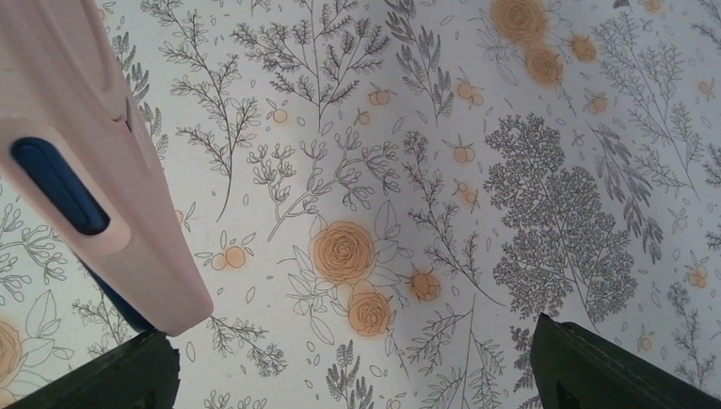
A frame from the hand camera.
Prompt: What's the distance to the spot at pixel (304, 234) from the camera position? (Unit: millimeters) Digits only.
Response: 251

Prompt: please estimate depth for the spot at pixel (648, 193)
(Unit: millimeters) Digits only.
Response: 298

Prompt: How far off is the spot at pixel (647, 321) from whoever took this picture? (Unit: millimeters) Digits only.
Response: 280

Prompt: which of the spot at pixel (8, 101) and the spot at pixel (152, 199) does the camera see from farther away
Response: spot at pixel (152, 199)

